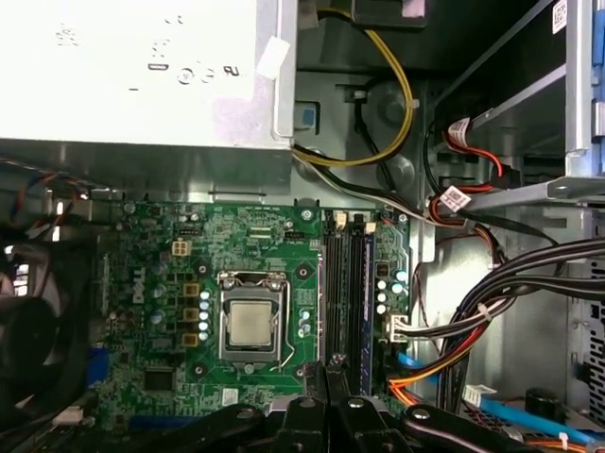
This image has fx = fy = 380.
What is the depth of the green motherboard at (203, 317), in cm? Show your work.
Real size ≈ 20.7 cm
Opposite edges: (104, 315), (384, 322)
Size in pixels = sqrt((384 - 104)^2 + (322 - 315)^2) = 280 px
Depth = focal length * real size / size in pixels = 380 * 20.7 / 280 = 28.1 cm
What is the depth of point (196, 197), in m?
0.287
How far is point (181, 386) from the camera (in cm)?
27.6
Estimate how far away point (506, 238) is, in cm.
24.5
